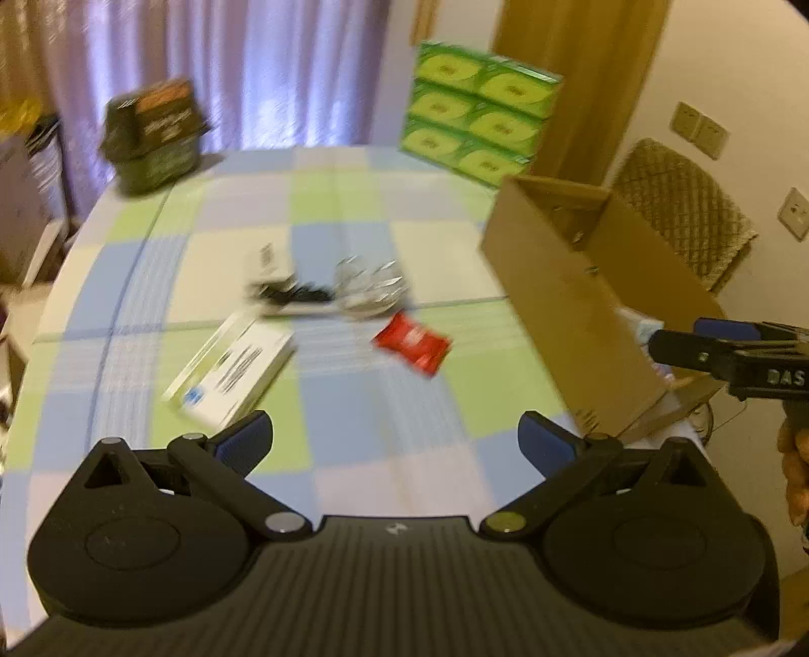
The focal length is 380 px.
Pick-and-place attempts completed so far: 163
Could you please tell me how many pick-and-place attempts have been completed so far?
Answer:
163 attempts
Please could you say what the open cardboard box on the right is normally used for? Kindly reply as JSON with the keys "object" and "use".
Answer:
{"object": "cardboard box", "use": "storing or carrying things"}
How wide must the gripper open to fit around the red packet at (412, 344), in mm? Answer in a sentence.
Answer:
The real width of the red packet at (412, 344) is roughly 40 millimeters.
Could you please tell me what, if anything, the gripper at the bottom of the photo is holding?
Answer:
Nothing; its jaws are open
Longest side of the red packet at (412, 344) — how long, in mm? Answer in a sentence.
Answer:
The longest side of the red packet at (412, 344) is approximately 67 millimeters.
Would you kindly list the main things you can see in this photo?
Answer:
Checked tablecloth, red packet, white box, clear plastic item, dark lidded container, green boxes, open cardboard box, chair, curtains, wall sockets, grippers
